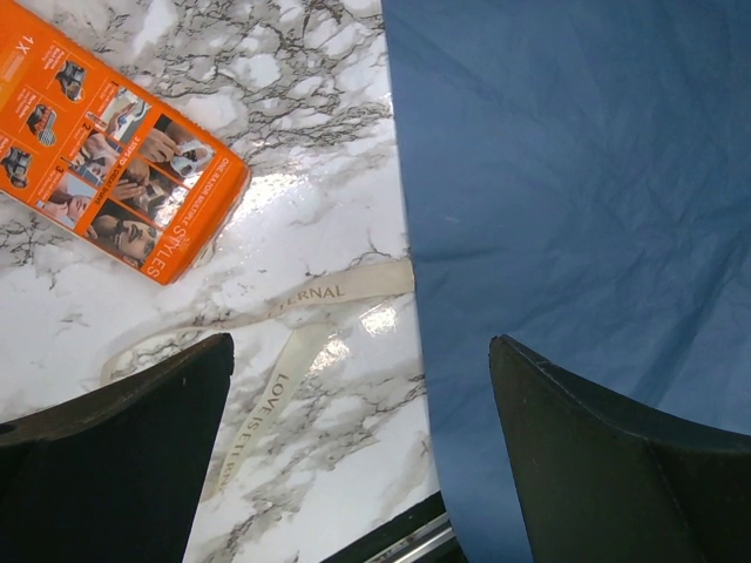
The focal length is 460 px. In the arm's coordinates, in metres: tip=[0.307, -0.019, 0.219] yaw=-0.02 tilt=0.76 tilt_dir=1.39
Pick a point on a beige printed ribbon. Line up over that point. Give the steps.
Beige printed ribbon: pixel (381, 280)
Spot straight below the gripper: (331, 280)
Gap right in the image ≈ 0.039 m
Gap up in the image ≈ -0.001 m
Image right, in the arm's axes = (cos(yaw), sin(yaw)) = (cos(-0.02), sin(-0.02)) = (1.000, -0.020)
Image up, in the arm's axes = (-sin(yaw), cos(yaw)) = (0.020, 1.000)
Move = gap right × image right + gap up × image up = 0.039 × (1.000, -0.020) + (-0.001) × (0.020, 1.000) = (0.039, -0.002) m
New position = tip + move = (0.307, -0.019) + (0.039, -0.002) = (0.346, -0.021) m
Length of the move = √(0.039² + (-0.002)²) = 0.039 m
Already lined up (within 0.02 m)? 0.039 ≥ 0.02, so no
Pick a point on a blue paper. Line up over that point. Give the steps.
Blue paper: pixel (575, 134)
Spot straight below the gripper: (331, 280)
Gap right in the image ≈ 0.193 m
Gap up in the image ≈ 0.112 m
Image right, in the arm's axes = (cos(yaw), sin(yaw)) = (cos(-0.02), sin(-0.02)) = (1.000, -0.020)
Image up, in the arm's axes = (-sin(yaw), cos(yaw)) = (0.020, 1.000)
Move = gap right × image right + gap up × image up = 0.193 × (1.000, -0.020) + 0.112 × (0.020, 1.000) = (0.195, 0.108) m
New position = tip + move = (0.307, -0.019) + (0.195, 0.108) = (0.502, 0.089) m
Length of the move = √(0.195² + 0.108²) = 0.223 m
Already lined up (within 0.02 m)? 0.223 ≥ 0.02, so no
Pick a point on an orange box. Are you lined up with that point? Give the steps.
Orange box: pixel (97, 155)
Spot straight below the gripper: (331, 280)
Gap right in the image ≈ -0.146 m
Gap up in the image ≈ 0.084 m
Image right, in the arm's axes = (cos(yaw), sin(yaw)) = (cos(-0.02), sin(-0.02)) = (1.000, -0.020)
Image up, in the arm's axes = (-sin(yaw), cos(yaw)) = (0.020, 1.000)
Move = gap right × image right + gap up × image up = -0.146 × (1.000, -0.020) + 0.084 × (0.020, 1.000) = (-0.144, 0.087) m
New position = tip + move = (0.307, -0.019) + (-0.144, 0.087) = (0.163, 0.068) m
Length of the move = √((-0.144)² + 0.087²) = 0.168 m
Lined up (within 0.02 m)? 0.168 ≥ 0.02, so no
